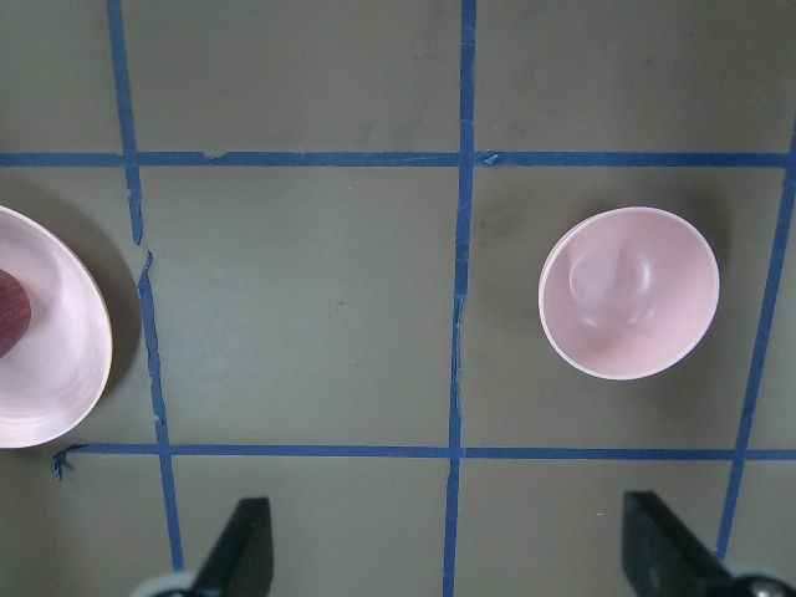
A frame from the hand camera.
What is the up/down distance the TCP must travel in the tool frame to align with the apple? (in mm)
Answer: up: 28
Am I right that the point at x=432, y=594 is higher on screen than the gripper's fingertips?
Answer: no
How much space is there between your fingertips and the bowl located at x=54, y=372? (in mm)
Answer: 411
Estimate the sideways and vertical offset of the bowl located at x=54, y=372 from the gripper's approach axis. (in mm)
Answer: left: 289, down: 30
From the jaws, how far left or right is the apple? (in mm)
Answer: left: 293
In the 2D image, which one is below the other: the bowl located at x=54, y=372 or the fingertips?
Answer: the fingertips
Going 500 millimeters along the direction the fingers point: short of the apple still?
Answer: no
